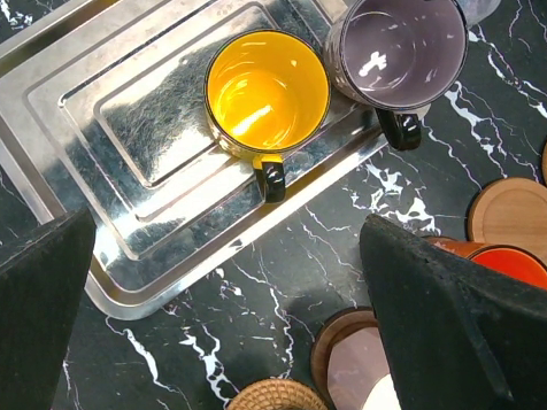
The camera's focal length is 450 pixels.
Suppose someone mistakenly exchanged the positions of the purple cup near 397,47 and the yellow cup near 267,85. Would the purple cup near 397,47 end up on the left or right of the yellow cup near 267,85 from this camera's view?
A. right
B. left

B

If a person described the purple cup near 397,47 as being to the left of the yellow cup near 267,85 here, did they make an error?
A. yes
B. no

A

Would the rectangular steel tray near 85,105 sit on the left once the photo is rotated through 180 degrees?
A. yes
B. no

B

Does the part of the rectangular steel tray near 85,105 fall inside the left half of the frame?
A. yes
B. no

A

